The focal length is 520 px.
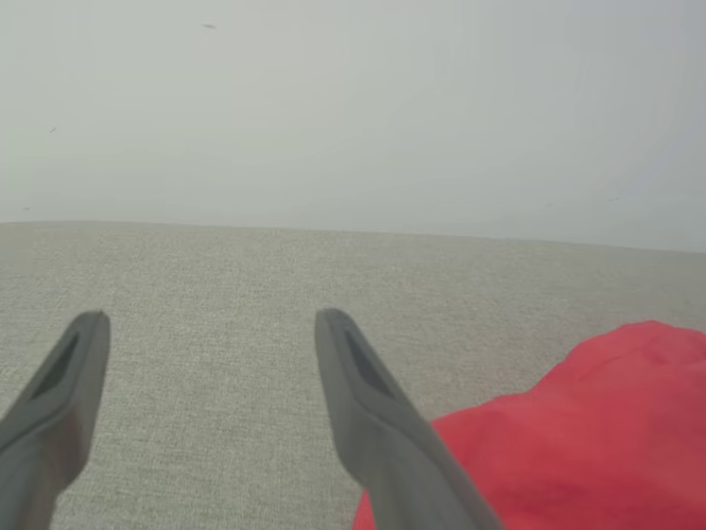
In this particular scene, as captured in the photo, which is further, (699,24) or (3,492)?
(699,24)

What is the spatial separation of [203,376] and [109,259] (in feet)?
0.59

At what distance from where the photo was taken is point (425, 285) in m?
0.40

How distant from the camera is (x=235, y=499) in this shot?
21.7 centimetres

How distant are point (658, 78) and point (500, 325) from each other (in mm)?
444

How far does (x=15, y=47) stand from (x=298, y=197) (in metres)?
0.39

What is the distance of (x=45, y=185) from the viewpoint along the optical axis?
0.64 metres

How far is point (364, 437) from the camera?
8.1 cm

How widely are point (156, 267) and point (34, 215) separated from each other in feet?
1.33

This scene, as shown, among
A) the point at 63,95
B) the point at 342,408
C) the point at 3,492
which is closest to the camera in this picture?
the point at 3,492

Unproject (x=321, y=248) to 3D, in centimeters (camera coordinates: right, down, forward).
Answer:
(-2.8, -1.4, 44.9)

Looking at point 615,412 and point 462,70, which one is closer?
point 615,412

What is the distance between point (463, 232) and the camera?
2.351ft

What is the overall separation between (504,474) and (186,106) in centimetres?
55.3

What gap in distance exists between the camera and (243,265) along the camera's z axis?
1.332ft

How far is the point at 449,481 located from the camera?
0.232 ft

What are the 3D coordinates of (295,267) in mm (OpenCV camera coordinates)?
(-45, 2, 409)

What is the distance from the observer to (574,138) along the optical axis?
67.1 cm

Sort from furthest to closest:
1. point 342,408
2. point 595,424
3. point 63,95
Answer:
point 63,95, point 595,424, point 342,408

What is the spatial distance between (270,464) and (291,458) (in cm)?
1.0

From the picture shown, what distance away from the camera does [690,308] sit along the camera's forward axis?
15.90 inches

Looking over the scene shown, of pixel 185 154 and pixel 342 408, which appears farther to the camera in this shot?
pixel 185 154

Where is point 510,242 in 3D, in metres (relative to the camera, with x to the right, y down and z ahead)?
(0.130, -0.018, 0.486)
